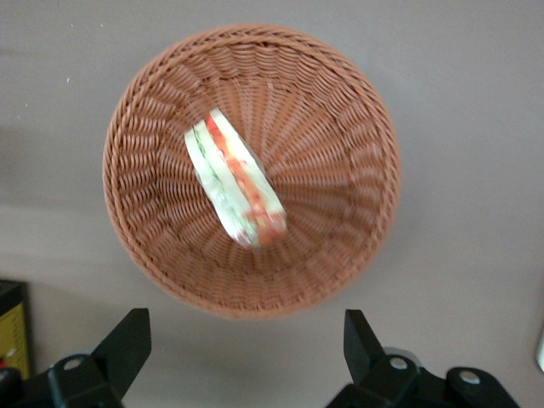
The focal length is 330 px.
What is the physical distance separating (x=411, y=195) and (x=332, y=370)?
0.251 metres

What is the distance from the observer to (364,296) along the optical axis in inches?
16.20

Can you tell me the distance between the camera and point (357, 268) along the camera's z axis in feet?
1.134

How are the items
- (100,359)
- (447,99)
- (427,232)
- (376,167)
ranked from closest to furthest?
(100,359) < (376,167) < (447,99) < (427,232)

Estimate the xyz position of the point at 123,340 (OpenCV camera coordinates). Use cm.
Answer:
(-5.6, 4.9, 12.2)

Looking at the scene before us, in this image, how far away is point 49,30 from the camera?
345mm

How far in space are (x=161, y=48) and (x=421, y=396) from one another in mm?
374

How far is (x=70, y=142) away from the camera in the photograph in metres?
0.372

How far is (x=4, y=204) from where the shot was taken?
391mm

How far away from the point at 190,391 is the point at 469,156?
46.2cm

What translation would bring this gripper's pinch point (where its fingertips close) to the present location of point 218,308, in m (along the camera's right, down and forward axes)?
(-0.048, 0.056, 0.191)

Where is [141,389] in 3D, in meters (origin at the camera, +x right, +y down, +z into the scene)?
(-0.183, 0.249, 0.450)

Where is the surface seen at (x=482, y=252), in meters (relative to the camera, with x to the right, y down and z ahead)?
(0.251, 0.053, 0.395)

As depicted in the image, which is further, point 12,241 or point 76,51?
point 12,241

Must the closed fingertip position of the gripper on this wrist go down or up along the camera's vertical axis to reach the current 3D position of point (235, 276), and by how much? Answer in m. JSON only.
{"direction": "down", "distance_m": 0.028}

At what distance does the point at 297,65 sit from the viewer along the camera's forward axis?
1.035 ft

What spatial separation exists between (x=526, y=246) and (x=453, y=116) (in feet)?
0.601

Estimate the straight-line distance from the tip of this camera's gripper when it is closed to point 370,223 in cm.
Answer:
21.4

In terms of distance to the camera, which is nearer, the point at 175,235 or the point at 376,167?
the point at 376,167

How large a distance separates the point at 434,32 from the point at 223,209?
287 mm

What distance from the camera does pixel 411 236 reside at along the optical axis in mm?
392

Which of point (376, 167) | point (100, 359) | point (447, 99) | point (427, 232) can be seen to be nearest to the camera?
point (100, 359)

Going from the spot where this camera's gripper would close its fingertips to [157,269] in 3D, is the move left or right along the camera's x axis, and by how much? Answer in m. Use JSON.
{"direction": "left", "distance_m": 0.111}

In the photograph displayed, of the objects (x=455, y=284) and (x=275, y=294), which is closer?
(x=275, y=294)

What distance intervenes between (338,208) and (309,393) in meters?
0.264

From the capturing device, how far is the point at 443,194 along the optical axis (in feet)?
1.245

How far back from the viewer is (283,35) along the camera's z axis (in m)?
0.293
